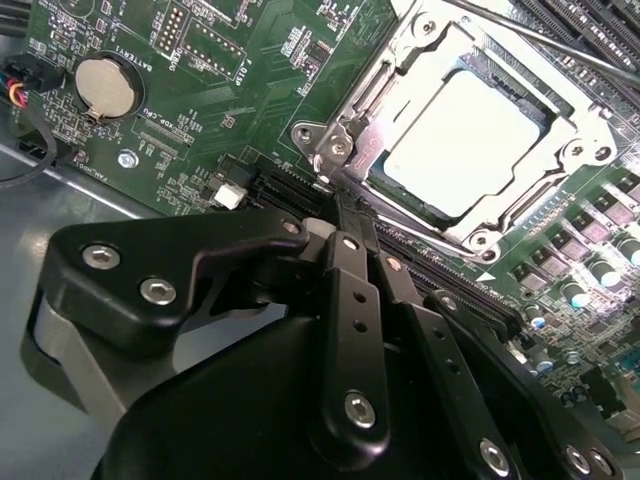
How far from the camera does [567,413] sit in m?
0.09

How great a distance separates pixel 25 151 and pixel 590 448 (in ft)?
0.62

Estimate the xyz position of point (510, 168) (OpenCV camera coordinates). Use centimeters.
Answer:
(6.9, -2.5, 14.2)

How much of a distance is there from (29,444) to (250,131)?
0.804 feet

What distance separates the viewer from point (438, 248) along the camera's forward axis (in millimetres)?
169

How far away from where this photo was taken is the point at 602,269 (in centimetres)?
16.4

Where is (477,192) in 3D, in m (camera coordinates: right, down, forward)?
(0.059, -0.017, 0.148)

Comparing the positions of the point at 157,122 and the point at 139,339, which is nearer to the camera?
the point at 139,339

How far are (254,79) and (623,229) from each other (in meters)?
0.16

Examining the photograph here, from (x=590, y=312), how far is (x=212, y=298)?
0.18 meters

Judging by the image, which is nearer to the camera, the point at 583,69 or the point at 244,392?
the point at 244,392

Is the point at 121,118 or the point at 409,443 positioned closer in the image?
the point at 409,443

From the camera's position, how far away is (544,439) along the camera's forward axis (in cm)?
7.9

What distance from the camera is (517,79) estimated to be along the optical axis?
0.419 feet

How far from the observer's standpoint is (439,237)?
16.4 cm

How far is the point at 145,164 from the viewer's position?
15.5cm

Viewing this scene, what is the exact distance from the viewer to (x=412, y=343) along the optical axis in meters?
0.09

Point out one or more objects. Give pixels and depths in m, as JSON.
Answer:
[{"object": "cpu cover", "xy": [586, 135], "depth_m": 0.138}]
